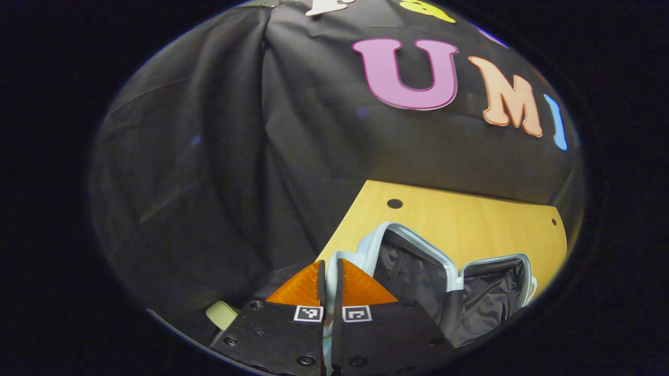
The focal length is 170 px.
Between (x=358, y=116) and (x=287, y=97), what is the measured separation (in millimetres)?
289

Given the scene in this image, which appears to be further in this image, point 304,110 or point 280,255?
point 280,255

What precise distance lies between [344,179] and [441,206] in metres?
0.414

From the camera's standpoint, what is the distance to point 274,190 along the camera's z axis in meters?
0.666

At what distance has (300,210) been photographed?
2.583 feet

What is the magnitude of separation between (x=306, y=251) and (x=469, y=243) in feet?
2.470

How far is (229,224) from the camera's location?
0.503 meters

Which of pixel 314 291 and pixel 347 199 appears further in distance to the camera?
pixel 347 199

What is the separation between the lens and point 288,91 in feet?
1.680

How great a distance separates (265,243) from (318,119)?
0.631 metres

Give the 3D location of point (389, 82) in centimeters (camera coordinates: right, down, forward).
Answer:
(16.8, -37.5, 38.5)

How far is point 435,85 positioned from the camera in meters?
0.323

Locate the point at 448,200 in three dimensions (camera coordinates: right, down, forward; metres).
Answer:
(0.406, 0.035, 0.497)

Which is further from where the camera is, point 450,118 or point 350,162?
point 350,162

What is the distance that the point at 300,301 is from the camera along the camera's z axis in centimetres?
7.3

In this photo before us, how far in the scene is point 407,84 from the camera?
365 mm

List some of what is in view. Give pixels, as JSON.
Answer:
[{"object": "lid", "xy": [405, 259]}, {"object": "handle", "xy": [331, 264]}]

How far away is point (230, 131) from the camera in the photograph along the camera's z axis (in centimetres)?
43.8
